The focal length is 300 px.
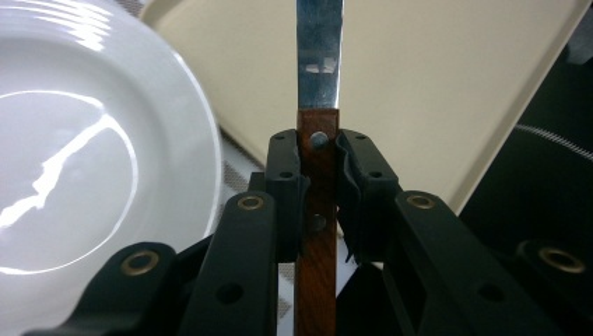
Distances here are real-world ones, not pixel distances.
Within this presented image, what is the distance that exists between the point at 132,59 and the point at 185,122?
48 millimetres

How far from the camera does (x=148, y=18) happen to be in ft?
0.66

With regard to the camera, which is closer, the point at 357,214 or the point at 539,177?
the point at 357,214

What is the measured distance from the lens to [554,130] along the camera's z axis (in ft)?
0.93

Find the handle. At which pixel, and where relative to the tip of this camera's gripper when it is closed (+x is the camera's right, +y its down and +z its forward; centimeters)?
(315, 210), offset (-0.4, 1.2, -1.2)

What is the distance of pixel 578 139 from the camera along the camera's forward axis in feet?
0.95

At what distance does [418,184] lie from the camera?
24.4cm

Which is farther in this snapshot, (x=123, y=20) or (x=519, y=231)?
(x=519, y=231)

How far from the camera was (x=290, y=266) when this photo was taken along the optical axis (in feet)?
0.69

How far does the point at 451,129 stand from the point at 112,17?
0.854ft

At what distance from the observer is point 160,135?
0.18 metres

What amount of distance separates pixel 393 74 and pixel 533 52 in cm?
16.7

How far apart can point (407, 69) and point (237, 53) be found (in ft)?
0.47

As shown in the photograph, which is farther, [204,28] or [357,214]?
[204,28]

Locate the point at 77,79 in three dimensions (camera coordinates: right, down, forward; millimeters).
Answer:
(-134, -54, 184)

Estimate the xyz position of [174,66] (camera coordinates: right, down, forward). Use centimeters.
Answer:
(-7.3, -6.1, 18.0)

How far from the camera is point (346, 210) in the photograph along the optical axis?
0.09m

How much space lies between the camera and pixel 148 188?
0.607 feet
